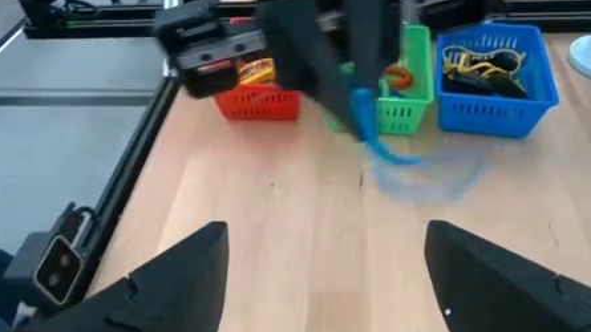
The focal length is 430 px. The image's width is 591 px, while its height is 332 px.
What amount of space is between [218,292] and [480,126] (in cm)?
42.3

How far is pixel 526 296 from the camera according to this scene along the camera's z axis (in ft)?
0.225

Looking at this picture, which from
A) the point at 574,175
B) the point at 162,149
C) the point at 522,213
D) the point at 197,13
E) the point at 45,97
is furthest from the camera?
the point at 45,97

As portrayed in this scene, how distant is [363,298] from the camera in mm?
344

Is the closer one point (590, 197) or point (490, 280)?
point (490, 280)

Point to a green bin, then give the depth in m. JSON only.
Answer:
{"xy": [403, 88], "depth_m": 0.528}

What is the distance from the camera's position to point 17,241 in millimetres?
1416

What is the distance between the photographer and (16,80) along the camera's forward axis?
211.1 centimetres

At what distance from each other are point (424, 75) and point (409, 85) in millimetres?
58

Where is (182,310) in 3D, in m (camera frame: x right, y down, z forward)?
(-0.019, 0.025, 0.073)

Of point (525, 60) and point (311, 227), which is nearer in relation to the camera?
point (311, 227)

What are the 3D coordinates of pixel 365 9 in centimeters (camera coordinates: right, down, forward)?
(3.4, -7.6, 21.1)

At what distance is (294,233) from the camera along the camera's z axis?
0.393 m

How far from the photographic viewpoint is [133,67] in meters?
2.125

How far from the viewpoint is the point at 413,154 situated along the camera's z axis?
0.453m

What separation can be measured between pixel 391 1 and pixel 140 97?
6.200ft

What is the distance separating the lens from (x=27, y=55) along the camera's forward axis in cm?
228.3

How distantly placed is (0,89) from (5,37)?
0.561 metres
